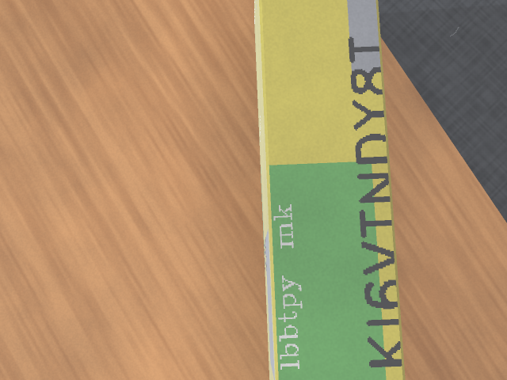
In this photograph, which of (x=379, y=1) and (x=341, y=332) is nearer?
(x=341, y=332)

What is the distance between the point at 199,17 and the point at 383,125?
5.15 inches

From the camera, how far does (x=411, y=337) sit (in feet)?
0.86

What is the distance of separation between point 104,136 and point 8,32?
0.06 meters

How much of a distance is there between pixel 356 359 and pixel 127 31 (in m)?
0.18

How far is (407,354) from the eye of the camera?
262 millimetres

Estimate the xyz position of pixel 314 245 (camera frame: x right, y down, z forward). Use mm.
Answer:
(17, 15, 177)

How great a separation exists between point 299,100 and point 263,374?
0.13 m

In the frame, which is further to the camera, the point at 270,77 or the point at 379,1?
the point at 379,1

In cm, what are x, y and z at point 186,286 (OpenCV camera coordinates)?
(-2.7, 4.0, 26.6)

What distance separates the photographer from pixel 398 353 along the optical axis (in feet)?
0.57

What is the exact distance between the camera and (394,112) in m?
0.28

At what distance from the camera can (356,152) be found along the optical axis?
7.10 inches

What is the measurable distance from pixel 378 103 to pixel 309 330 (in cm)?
6.6

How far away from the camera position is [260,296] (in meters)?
0.27

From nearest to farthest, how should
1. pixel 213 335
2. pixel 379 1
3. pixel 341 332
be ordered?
pixel 341 332, pixel 213 335, pixel 379 1

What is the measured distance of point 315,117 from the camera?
0.596 ft

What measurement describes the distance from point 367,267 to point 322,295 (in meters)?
0.01

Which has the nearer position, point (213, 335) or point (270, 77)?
point (270, 77)

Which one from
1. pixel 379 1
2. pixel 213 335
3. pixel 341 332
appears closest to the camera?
pixel 341 332

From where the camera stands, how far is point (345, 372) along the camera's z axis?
17.2cm

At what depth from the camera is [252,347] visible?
0.26 meters

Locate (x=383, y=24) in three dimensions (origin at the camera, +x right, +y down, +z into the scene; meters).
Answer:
(0.057, -0.073, 0.284)
